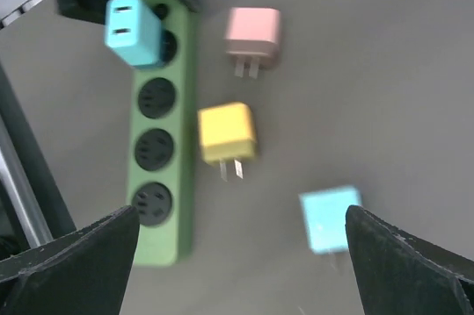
Suppose the image is rotated so its right edge becomes the top edge. Would the pink adapter be above or below the teal plug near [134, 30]?
=> Above
From the camera's view, which side of the teal plug faces away from the pink adapter, left or right, so a sideways reach there won't hit the pink adapter?
=> Left
